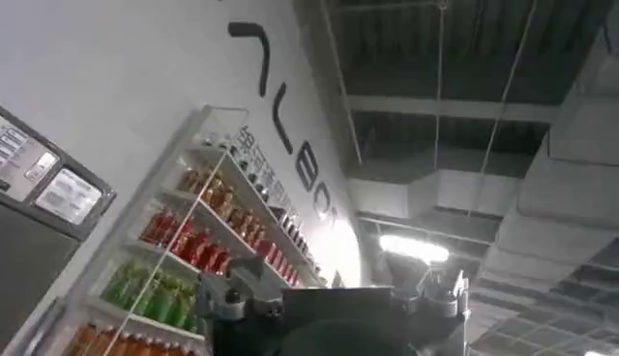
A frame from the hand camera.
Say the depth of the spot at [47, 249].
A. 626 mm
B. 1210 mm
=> A
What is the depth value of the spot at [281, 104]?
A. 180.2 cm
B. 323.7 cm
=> B
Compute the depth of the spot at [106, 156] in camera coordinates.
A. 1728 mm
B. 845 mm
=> A
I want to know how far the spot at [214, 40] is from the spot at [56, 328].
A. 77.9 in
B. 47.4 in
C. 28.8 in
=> A
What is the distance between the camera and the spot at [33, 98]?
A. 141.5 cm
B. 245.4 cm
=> A
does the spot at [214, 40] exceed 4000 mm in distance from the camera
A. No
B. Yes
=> A
